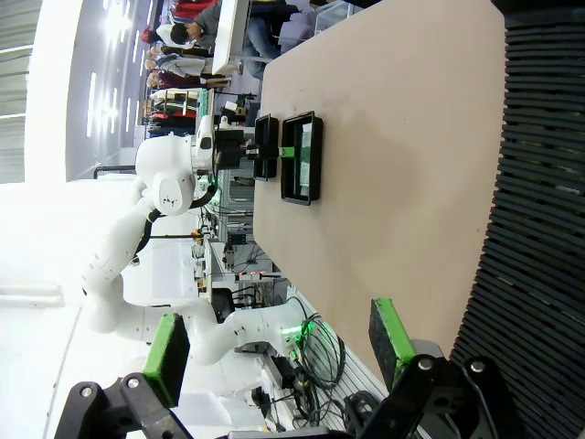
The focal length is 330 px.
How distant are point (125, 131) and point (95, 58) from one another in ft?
8.939

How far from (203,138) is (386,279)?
17.05 inches

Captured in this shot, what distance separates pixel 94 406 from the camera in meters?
0.077

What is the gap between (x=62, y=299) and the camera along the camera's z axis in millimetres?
4053

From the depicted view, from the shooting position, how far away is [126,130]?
6.772m

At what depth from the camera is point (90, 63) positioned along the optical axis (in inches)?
159.15

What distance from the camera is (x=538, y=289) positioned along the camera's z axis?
22.7 cm

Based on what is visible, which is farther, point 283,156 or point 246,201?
point 246,201

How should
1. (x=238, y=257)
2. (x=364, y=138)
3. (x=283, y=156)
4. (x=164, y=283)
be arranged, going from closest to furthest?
(x=364, y=138) → (x=283, y=156) → (x=164, y=283) → (x=238, y=257)

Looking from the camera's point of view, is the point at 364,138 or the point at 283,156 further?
the point at 283,156

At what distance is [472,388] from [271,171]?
86.5cm

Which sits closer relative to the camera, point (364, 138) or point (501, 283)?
point (501, 283)

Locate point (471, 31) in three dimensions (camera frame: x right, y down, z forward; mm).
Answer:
(201, -223, 291)

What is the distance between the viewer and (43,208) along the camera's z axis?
143.41 inches

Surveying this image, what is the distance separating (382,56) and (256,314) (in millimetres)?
860

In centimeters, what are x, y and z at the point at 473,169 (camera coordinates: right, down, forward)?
(19.3, -6.2, 31.7)

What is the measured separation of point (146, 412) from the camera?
77 millimetres

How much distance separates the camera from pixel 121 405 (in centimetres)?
8.2

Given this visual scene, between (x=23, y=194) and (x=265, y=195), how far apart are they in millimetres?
4422

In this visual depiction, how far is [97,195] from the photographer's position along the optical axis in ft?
12.979

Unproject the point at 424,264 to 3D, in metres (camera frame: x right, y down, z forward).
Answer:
(0.164, 0.048, 0.395)

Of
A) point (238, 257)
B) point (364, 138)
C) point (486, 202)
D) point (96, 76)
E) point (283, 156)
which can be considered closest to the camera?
point (486, 202)

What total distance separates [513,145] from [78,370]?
13.810ft
